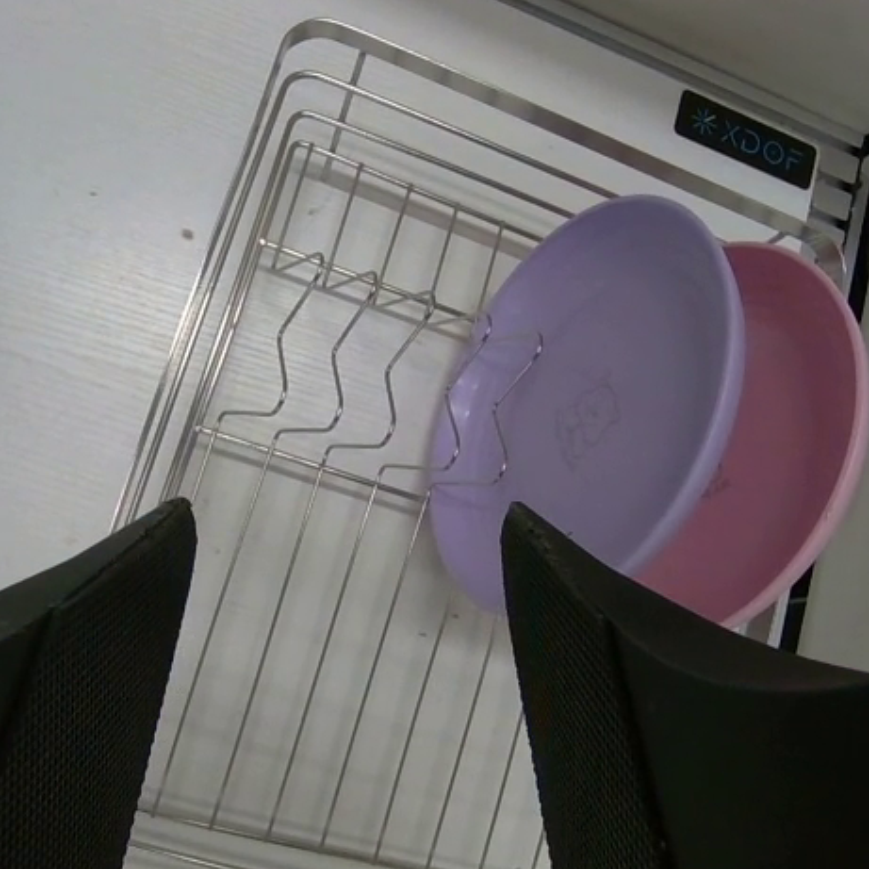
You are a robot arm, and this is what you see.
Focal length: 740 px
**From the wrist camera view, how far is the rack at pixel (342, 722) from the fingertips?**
0.303 meters

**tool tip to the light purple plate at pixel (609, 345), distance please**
0.233 meters

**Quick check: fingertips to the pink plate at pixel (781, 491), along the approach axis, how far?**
0.089 meters

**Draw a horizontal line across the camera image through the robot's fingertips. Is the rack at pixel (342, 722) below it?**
Yes

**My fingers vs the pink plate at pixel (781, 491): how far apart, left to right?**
Right: 0.168 meters

